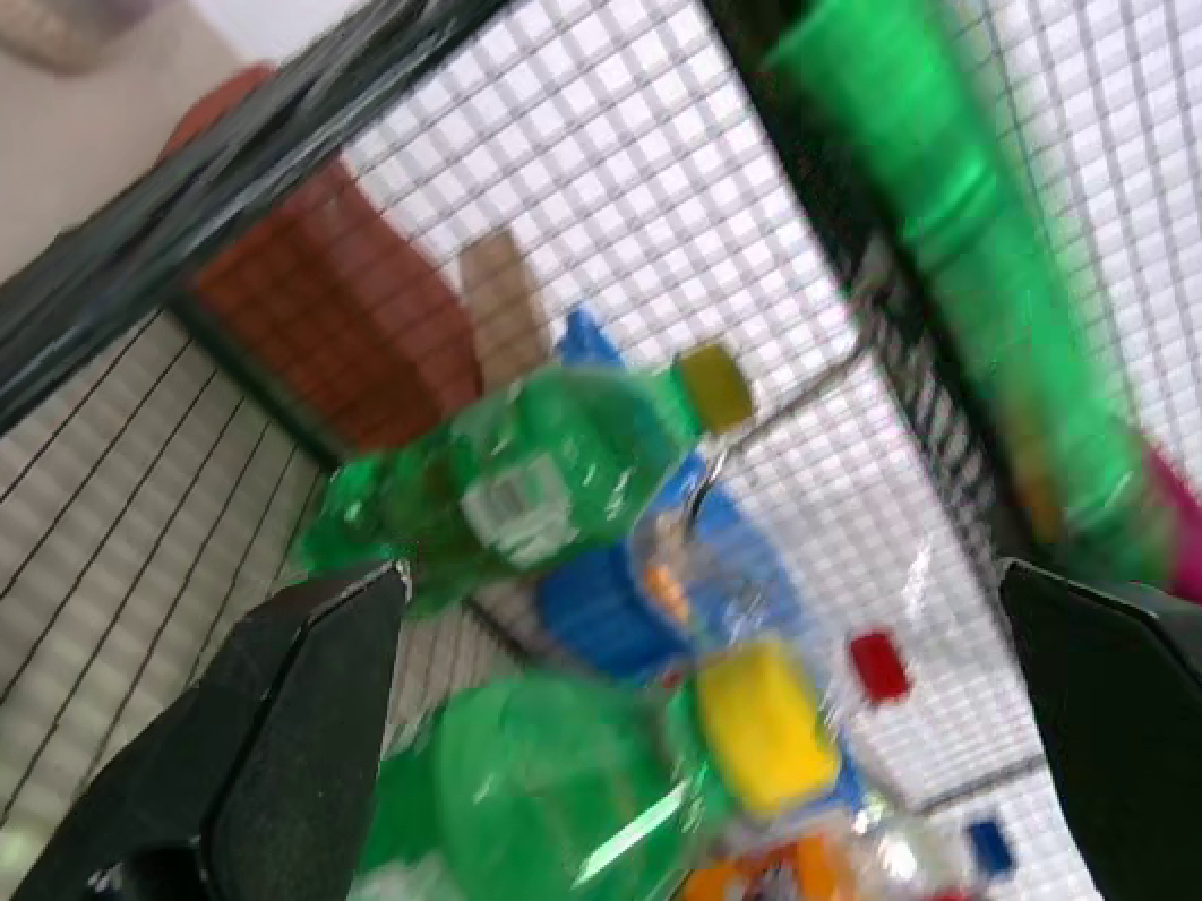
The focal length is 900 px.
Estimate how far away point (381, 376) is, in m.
0.337
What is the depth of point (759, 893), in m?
0.241
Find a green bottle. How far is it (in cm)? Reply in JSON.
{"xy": [539, 474], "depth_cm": 27.2}
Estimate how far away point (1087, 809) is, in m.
0.087
